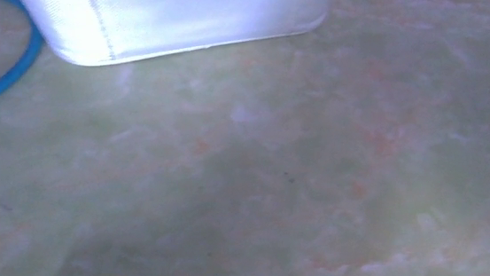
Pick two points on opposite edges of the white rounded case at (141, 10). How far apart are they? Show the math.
True span ≈ 23.8 cm
Opposite edges: (27, 10), (328, 10)
Span in the image = 328 - 27 = 301 px
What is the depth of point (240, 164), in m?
0.26
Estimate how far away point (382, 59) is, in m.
0.33
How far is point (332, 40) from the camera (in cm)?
32.8
